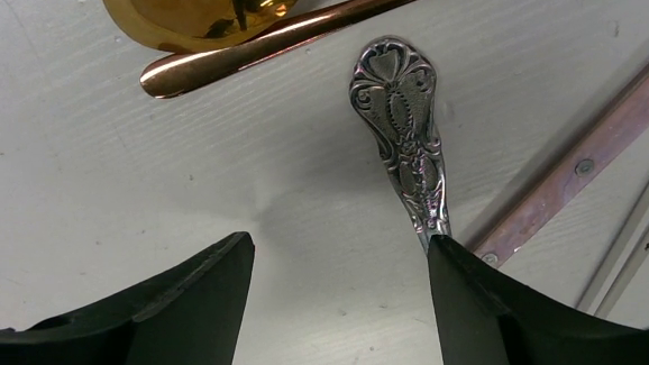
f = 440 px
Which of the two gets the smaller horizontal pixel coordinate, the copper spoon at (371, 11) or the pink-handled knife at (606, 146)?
the copper spoon
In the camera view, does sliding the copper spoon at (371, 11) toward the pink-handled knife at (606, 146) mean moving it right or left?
right
